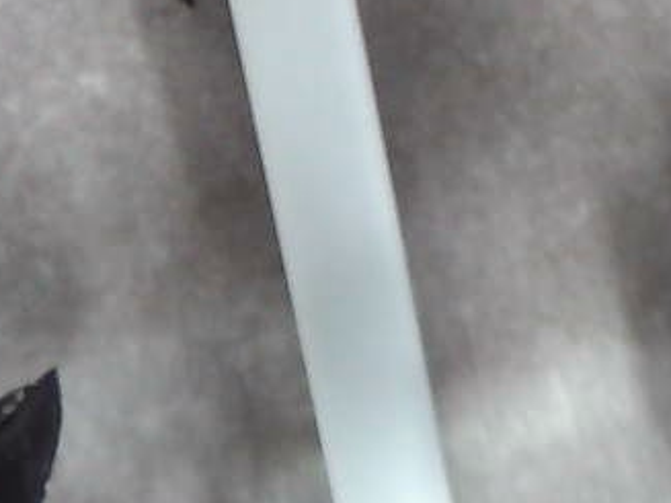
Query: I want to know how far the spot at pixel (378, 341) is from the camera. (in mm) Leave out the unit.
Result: 144
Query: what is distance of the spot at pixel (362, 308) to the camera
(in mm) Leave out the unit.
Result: 144
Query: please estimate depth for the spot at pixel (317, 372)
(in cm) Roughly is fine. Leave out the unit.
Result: 15
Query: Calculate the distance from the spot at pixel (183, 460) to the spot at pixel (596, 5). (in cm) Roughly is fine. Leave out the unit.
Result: 10
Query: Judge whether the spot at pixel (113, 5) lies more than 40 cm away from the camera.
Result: no
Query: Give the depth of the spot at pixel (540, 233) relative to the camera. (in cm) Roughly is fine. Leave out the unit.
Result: 16
